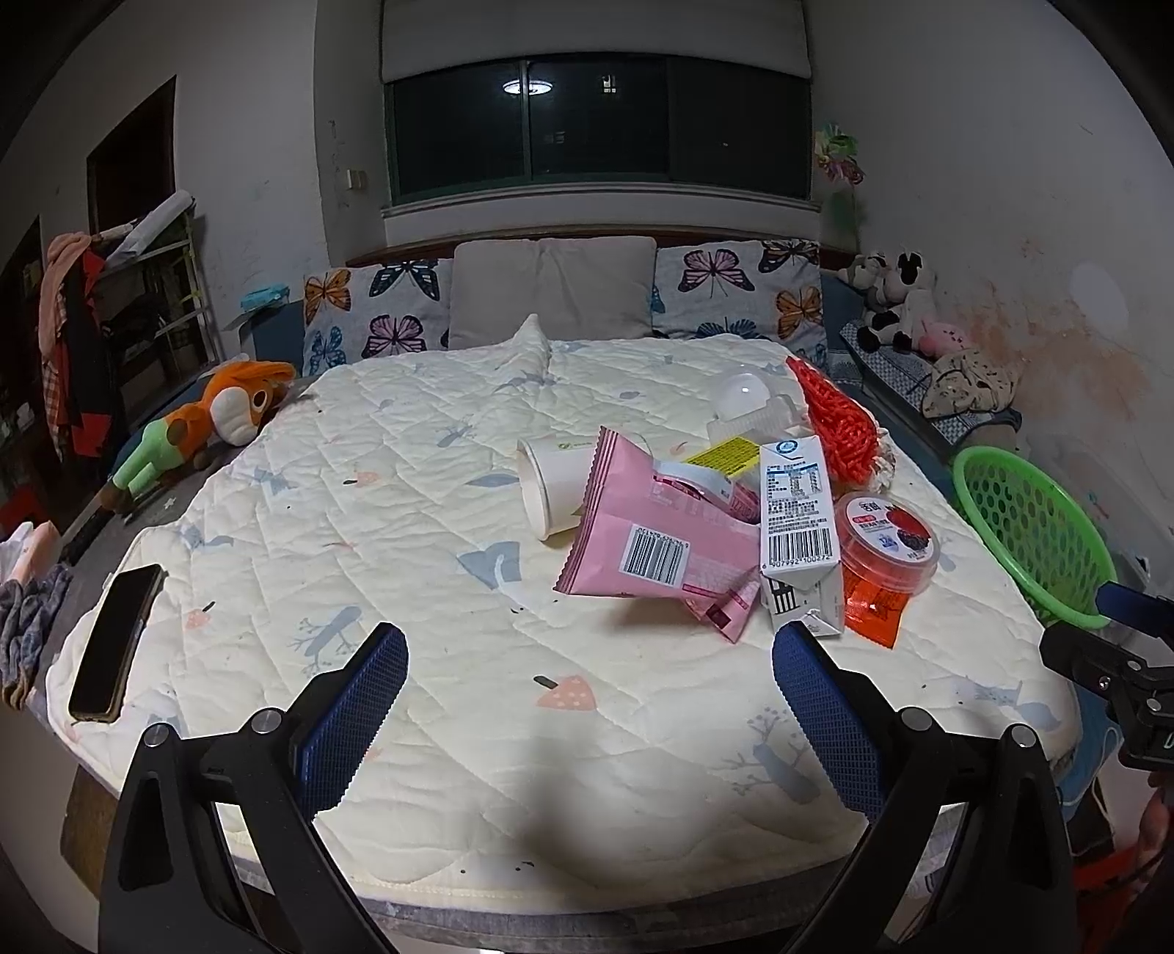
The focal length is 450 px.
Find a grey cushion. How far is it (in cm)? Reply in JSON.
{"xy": [588, 289], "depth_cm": 115.0}
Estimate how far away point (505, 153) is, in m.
1.631
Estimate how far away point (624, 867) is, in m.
0.143
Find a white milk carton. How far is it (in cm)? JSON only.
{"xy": [800, 544], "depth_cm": 20.2}
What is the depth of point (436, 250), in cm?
123.5
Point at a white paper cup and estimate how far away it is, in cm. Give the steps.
Location: (552, 465)
Edge pixels: (554, 533), (557, 437)
Apparent size = √((557 − 554)² + (533 − 437)²) = 96 px
Real size ≈ 6.3 cm
Distance from the camera = focal length × real size ÷ apparent size = 450 × 6.3 ÷ 96 = 29.5 cm
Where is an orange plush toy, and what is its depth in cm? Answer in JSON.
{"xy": [242, 392], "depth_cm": 45.4}
